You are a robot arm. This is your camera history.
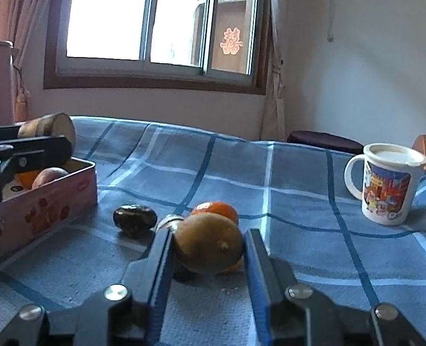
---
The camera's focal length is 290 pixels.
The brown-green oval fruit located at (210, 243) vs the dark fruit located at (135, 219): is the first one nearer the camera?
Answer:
yes
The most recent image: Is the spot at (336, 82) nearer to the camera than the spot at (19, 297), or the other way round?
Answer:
the spot at (19, 297)
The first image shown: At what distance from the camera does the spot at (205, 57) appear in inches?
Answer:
76.6 inches
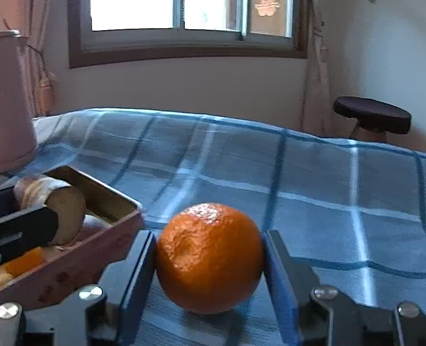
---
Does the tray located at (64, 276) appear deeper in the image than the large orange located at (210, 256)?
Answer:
yes
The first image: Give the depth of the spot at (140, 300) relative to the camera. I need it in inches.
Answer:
3.0 inches
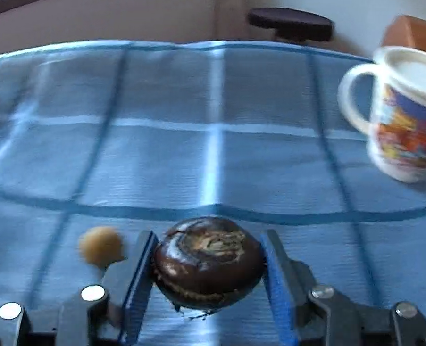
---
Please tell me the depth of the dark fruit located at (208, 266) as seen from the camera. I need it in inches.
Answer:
3.7 inches
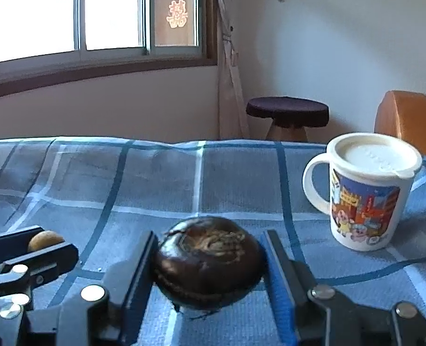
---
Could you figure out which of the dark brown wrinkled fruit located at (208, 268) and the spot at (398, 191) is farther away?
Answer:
the spot at (398, 191)
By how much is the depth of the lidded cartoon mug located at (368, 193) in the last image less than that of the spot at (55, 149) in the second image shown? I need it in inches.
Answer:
8.7 inches
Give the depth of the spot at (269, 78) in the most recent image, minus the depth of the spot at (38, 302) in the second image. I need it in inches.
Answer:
89.9 inches
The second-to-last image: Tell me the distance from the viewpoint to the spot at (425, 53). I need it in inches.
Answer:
8.0 inches
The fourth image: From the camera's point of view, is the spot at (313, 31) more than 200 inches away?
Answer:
no
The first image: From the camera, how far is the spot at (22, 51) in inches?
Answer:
35.8 inches
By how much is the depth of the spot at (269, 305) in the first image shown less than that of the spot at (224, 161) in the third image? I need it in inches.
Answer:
6.0 inches
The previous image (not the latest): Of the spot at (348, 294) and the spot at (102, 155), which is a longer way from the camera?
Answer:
the spot at (102, 155)
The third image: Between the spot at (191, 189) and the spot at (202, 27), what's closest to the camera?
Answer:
the spot at (191, 189)
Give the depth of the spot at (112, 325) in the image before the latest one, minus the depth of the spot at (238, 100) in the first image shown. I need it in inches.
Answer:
-86.7 inches
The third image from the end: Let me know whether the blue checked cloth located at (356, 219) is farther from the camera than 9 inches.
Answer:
yes
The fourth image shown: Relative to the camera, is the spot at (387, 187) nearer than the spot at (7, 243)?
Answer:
no
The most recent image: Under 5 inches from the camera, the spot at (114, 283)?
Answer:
yes
